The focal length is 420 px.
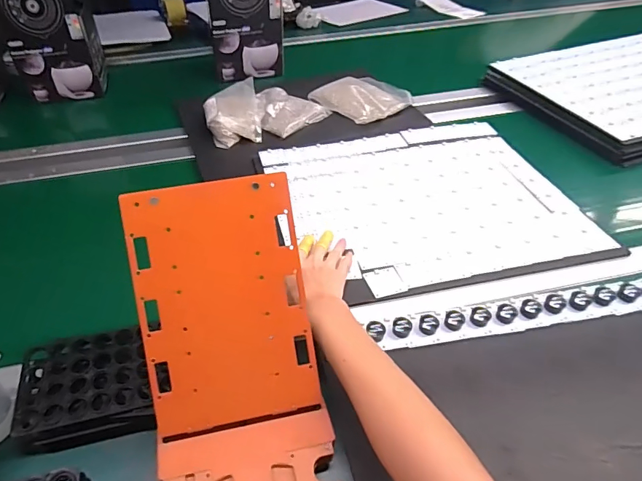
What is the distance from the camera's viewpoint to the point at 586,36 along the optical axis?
217.4 centimetres

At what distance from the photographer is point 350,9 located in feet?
4.567

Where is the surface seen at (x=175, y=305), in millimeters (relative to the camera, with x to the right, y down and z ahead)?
(-140, 62, 387)

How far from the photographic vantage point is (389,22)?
54.28 inches

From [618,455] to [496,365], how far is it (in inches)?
4.91

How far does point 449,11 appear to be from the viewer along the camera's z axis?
1.467 m

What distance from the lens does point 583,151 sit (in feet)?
2.799

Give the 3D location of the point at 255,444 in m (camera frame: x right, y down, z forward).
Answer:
(-0.066, 0.196, 0.403)

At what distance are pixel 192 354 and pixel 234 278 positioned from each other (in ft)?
0.272

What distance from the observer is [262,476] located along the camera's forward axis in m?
0.386

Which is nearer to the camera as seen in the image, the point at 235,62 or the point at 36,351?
the point at 36,351

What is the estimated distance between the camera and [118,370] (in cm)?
43.3

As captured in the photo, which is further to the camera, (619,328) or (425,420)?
(619,328)

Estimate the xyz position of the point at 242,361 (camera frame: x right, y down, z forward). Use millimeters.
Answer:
(-79, 118, 405)

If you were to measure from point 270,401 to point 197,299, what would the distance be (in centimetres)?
12.4

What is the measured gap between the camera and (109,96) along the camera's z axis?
0.995 meters

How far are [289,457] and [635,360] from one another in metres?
0.405

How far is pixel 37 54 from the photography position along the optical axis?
0.860m

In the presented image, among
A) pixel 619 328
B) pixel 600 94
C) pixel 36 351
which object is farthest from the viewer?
pixel 600 94

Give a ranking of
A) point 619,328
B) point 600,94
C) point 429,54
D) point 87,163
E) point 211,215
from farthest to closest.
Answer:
point 429,54 > point 600,94 > point 87,163 > point 619,328 > point 211,215

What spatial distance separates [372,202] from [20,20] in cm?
82.3

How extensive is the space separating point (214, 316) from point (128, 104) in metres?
0.842
